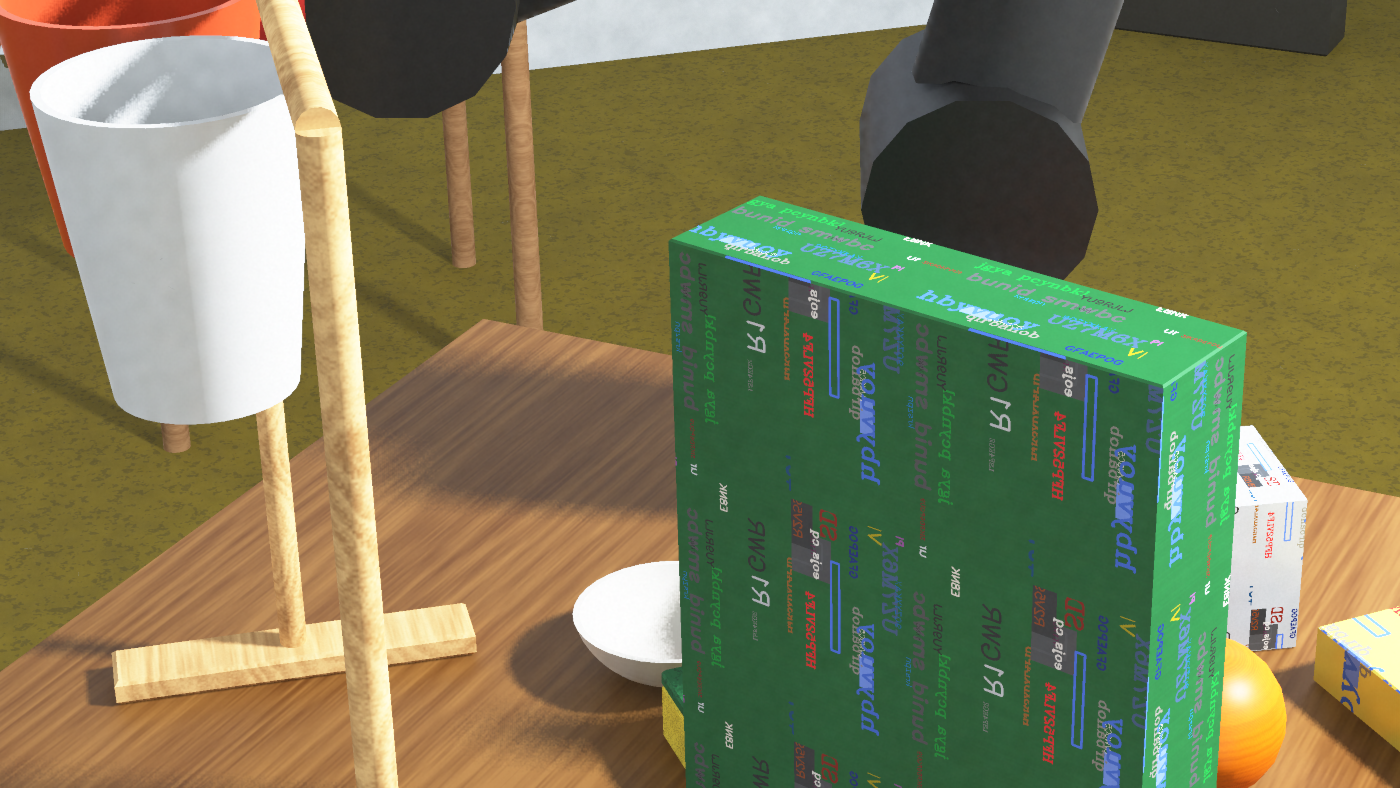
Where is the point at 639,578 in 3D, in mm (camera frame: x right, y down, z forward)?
(-28, 84, 1263)

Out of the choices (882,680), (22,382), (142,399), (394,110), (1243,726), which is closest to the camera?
(142,399)

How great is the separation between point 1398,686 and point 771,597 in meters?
0.307

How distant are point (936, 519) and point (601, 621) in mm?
334

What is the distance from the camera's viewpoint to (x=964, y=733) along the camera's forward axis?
96.9cm

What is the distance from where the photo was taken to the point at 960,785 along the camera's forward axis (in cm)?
98.0

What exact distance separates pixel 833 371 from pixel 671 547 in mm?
400

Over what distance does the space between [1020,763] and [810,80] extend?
2953 mm

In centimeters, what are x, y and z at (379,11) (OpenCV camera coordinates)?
(-14.0, -16.7, 120.7)

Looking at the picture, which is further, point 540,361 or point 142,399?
point 540,361

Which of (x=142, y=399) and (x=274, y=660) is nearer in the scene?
(x=142, y=399)

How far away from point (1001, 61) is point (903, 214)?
0.265 ft

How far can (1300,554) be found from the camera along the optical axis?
1.217 m

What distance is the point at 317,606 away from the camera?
4.242 ft

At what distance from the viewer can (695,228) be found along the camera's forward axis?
984 mm

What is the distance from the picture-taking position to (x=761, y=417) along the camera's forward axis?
38.52 inches

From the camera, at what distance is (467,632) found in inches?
49.03

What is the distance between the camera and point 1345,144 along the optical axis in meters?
3.583

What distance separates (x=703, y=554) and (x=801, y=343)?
0.358 ft

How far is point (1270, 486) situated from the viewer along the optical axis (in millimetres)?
1215

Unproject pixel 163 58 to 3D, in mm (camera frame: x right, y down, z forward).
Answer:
(-161, -100, 830)

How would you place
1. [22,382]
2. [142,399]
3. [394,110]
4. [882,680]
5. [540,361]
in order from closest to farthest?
[142,399], [882,680], [394,110], [540,361], [22,382]

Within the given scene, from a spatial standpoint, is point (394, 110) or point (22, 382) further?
point (22, 382)
